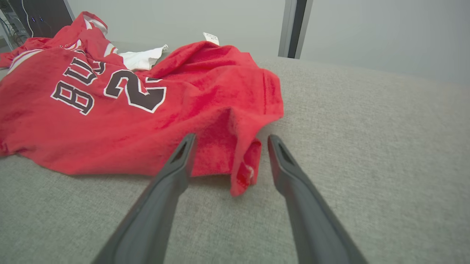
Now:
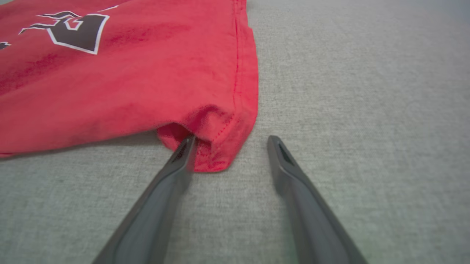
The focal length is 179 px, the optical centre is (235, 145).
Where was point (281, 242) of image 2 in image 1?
out of view
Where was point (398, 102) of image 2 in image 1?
out of view
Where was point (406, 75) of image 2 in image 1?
out of view
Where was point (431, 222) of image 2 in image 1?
out of view
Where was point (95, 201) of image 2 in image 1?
[248, 216]
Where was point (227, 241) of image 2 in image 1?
out of view
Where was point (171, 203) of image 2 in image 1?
on the gripper
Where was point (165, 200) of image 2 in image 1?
on the gripper
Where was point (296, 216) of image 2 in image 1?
on the gripper
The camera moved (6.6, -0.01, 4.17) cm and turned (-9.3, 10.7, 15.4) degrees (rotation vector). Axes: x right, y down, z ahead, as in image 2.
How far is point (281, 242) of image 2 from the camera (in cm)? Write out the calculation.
In image 1: out of view, so can't triangulate
Depth: about 7.6 cm
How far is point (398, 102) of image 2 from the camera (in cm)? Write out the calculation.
In image 1: out of view, so can't triangulate
Depth: about 11.4 cm
